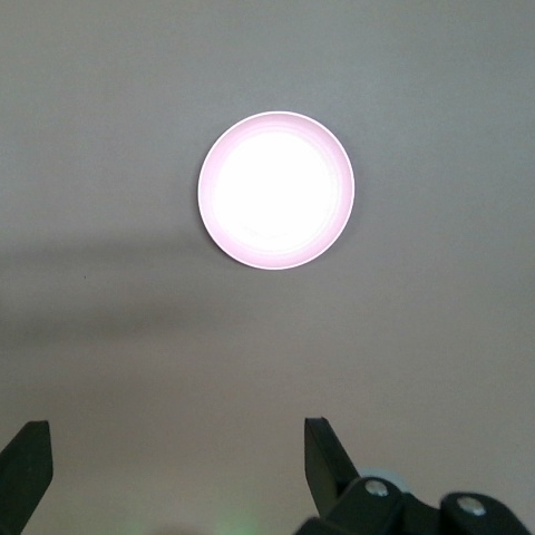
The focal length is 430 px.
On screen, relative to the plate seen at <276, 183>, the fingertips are lower.
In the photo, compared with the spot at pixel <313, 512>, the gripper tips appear higher.
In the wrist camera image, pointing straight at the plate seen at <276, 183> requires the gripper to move up.
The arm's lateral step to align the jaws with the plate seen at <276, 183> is 10.4 centimetres right.
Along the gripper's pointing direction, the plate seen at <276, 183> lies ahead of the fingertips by 40.4 centimetres.
